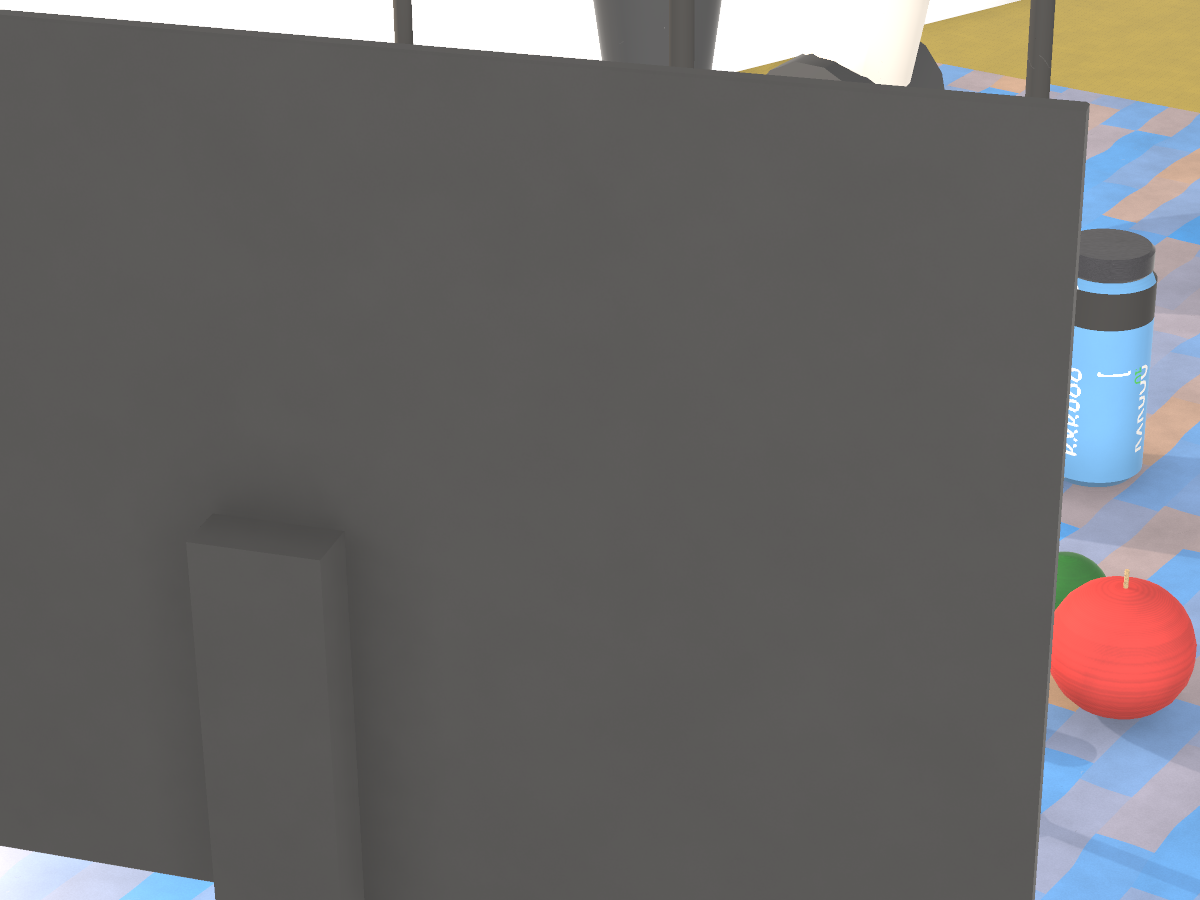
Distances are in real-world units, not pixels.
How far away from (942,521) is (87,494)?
342mm

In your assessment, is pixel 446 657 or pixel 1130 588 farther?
pixel 1130 588

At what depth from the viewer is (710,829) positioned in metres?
1.102

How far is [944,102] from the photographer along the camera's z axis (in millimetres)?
950

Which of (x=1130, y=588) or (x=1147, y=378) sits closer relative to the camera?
(x=1130, y=588)

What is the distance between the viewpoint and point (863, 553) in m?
1.031

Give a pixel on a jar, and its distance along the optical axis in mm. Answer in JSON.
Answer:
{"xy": [1110, 357], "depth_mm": 1700}

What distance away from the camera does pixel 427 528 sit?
1.081 meters

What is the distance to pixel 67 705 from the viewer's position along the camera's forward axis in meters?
1.170

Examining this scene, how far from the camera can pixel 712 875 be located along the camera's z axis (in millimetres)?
1111

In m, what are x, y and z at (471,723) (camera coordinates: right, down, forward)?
(-0.050, 0.107, 1.114)

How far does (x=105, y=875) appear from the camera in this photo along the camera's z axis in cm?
137.5

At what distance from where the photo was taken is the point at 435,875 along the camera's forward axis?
1151 millimetres

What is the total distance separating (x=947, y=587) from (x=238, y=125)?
0.307 meters

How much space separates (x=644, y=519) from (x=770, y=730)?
9.7cm

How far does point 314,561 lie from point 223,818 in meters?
0.132

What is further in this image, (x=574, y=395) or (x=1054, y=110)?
(x=574, y=395)

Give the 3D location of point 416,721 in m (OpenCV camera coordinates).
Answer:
(-0.073, 0.107, 1.121)
